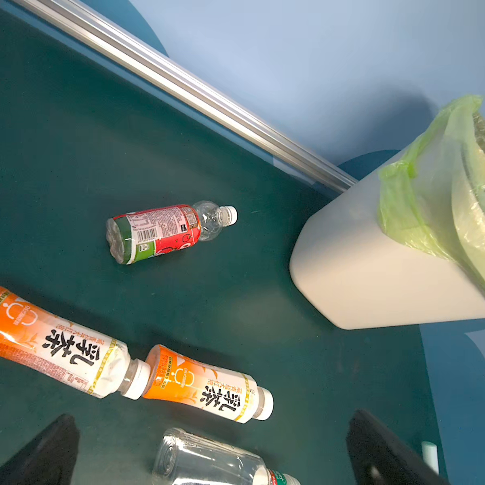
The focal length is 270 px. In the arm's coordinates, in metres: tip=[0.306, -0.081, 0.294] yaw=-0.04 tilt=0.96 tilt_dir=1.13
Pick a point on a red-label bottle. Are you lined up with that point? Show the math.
Red-label bottle: pixel (165, 233)
Going straight down, the gripper lands at: (101, 395)
Offset right in the picture: about 0.052 m
Offset up in the picture: about 0.182 m
Picture right, in the arm's axes = (cos(yaw), sin(yaw)) = (cos(-0.04), sin(-0.04)) = (0.999, -0.040)
Picture up, in the arm's axes = (-sin(yaw), cos(yaw)) = (0.040, 0.999)
Move = offset right * picture right + offset up * picture up = 0.052 * (0.999, -0.040) + 0.182 * (0.040, 0.999) = (0.059, 0.180) m
New position = tip + move = (0.306, -0.081) + (0.059, 0.180) = (0.365, 0.099) m
Distance to move = sqrt(0.059^2 + 0.180^2) = 0.189 m
Lined up (within 0.02 m)? 0.189 >= 0.02, so no
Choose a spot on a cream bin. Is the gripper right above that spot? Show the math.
Cream bin: pixel (354, 273)
Going straight down, the gripper lands at: (101, 395)
Offset right in the picture: about 0.331 m
Offset up in the picture: about 0.153 m
Picture right, in the arm's axes = (cos(yaw), sin(yaw)) = (cos(-0.04), sin(-0.04)) = (0.999, -0.040)
Picture up, in the arm's axes = (-sin(yaw), cos(yaw)) = (0.040, 0.999)
Move = offset right * picture right + offset up * picture up = 0.331 * (0.999, -0.040) + 0.153 * (0.040, 0.999) = (0.337, 0.140) m
New position = tip + move = (0.306, -0.081) + (0.337, 0.140) = (0.643, 0.059) m
Distance to move = sqrt(0.337^2 + 0.140^2) = 0.365 m
Lined up (within 0.02 m)? 0.365 >= 0.02, so no
